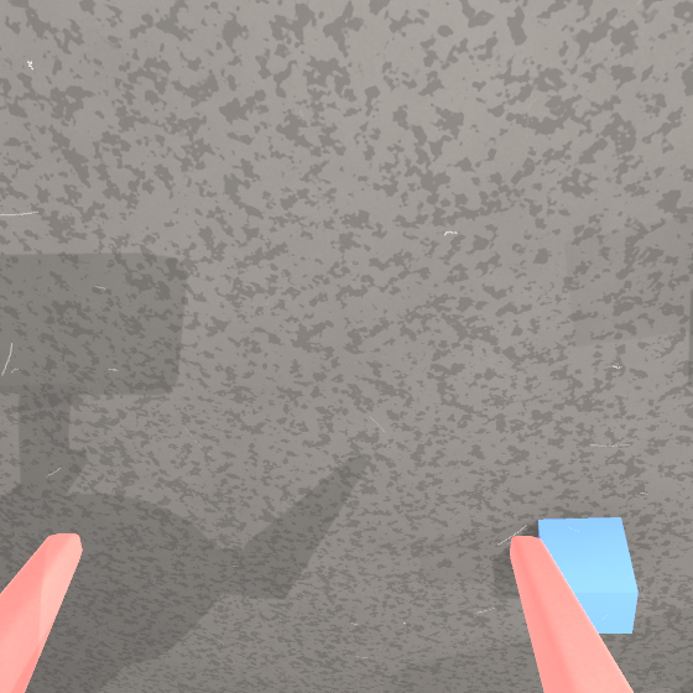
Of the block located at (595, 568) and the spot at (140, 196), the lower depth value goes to the spot at (140, 196).
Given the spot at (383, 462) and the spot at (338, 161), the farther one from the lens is the spot at (383, 462).
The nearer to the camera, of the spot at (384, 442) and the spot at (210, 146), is the spot at (210, 146).
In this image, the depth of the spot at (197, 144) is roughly 18.1 cm.
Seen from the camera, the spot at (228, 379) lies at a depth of 24.0 cm.
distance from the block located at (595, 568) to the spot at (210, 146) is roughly 20.2 cm
